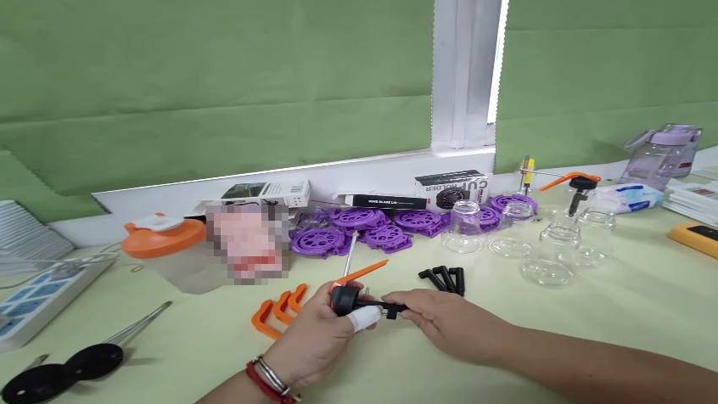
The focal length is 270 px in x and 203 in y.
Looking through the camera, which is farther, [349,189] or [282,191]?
[349,189]

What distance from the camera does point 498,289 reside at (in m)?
0.354

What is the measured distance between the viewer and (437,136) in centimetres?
63.9

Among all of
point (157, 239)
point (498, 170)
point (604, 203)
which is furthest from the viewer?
point (498, 170)

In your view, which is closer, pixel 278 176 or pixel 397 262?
pixel 397 262

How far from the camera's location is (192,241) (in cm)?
42.1

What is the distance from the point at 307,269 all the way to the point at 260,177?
25.7cm

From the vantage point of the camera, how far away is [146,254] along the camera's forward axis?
15.89 inches

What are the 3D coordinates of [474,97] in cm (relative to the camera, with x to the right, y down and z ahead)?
(25.7, -31.1, 58.2)

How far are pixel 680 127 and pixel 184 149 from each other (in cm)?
98.4

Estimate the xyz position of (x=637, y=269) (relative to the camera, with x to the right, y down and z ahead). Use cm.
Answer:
(41.4, 13.3, 33.7)

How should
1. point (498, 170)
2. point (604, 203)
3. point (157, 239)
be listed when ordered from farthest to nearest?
point (498, 170) → point (604, 203) → point (157, 239)

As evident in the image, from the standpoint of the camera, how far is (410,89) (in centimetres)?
51.9

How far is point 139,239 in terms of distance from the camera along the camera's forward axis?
1.331 ft

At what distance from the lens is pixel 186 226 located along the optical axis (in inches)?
16.28

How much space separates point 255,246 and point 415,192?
353 mm

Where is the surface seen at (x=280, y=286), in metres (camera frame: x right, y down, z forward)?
(-0.119, 0.176, 0.443)

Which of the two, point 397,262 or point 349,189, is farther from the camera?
point 349,189

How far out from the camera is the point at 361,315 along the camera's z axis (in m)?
0.276

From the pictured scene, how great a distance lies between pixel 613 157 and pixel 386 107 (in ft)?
2.008

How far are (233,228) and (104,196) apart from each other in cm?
32.6

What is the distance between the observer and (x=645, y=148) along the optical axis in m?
0.530

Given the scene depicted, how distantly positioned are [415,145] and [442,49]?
0.243m
